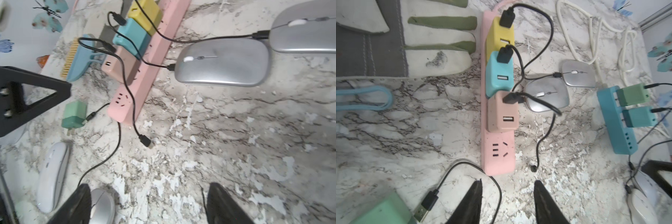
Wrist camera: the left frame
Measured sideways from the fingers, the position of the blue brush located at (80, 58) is 15.9 cm to the left.
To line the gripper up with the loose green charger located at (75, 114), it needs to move 13.2 cm to the left.
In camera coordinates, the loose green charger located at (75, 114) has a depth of 33.8 cm.
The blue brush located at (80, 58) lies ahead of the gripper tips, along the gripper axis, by 36.6 cm.
